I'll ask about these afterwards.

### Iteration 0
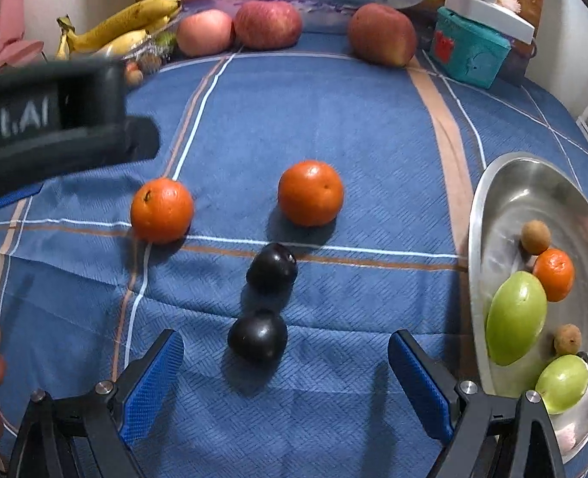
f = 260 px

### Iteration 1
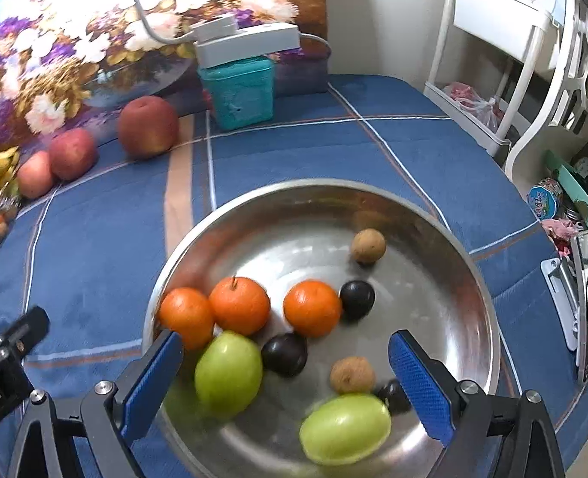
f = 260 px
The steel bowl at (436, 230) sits 18.4 cm from the camera.
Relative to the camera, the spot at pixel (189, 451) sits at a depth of 9.9 cm.
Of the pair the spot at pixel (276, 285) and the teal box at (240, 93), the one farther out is the teal box at (240, 93).
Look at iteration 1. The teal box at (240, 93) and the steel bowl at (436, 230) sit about 24.8 cm from each other.
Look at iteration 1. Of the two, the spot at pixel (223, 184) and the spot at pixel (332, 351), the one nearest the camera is the spot at pixel (332, 351).
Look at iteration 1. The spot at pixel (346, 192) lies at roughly 20.5 cm from the camera.
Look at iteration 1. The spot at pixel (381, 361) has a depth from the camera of 16.0 cm.
